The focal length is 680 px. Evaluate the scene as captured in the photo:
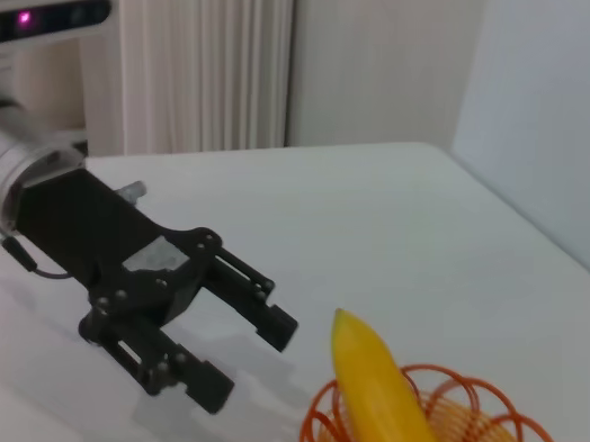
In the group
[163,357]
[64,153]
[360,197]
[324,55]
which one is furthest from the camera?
[324,55]

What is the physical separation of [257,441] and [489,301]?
221 millimetres

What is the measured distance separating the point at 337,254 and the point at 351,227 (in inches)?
1.94

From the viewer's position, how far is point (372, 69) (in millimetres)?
1206

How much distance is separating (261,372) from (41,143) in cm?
18.8

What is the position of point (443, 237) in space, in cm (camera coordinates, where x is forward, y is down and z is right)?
(59.0, 1.5, 12.9)

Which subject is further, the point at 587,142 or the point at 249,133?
the point at 249,133

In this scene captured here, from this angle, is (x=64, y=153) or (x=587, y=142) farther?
(x=587, y=142)

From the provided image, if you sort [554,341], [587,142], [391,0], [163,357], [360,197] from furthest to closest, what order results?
[391,0] → [360,197] → [587,142] → [554,341] → [163,357]

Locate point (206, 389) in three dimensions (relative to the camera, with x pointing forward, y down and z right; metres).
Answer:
(0.291, 0.072, -0.037)

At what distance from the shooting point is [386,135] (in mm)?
1174

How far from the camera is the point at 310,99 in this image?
4.990ft

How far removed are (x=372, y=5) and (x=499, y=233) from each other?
0.694 metres

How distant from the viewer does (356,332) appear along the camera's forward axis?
0.342 m

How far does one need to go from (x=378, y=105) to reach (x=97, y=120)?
867 millimetres

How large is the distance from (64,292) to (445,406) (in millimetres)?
275

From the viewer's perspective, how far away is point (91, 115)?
1.778m

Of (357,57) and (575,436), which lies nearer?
(575,436)

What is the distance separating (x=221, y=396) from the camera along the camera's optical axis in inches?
11.45

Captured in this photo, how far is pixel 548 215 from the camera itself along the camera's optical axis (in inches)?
23.79

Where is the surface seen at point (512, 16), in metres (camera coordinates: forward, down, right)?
(0.628, -0.188, 0.200)

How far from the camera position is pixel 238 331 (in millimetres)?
459

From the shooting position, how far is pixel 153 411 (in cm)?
39.2
